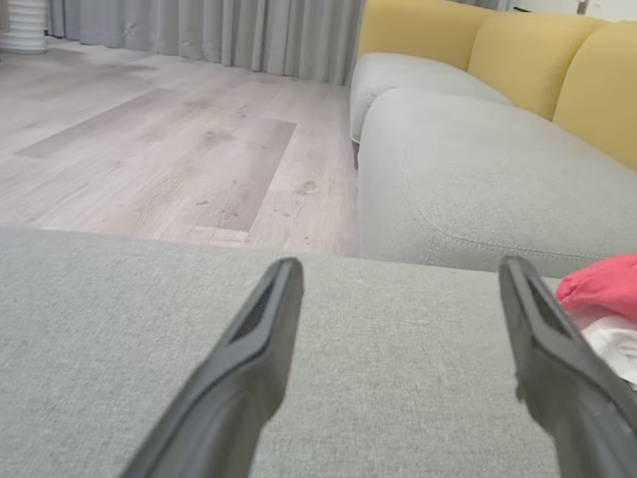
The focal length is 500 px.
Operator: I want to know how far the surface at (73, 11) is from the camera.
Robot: 344 cm.
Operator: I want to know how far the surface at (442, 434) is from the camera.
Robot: 24 cm.
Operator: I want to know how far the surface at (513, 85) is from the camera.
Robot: 187 cm.
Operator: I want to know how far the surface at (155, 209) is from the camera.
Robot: 133 cm.
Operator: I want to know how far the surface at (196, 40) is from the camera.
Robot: 349 cm.
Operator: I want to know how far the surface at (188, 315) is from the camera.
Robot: 32 cm.
